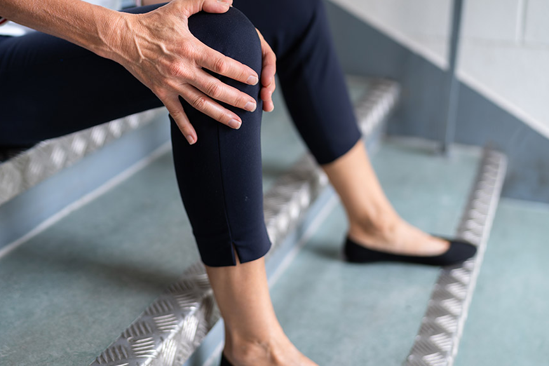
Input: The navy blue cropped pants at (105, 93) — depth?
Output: approximately 134 cm
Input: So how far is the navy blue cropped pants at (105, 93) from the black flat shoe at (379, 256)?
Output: approximately 66 cm
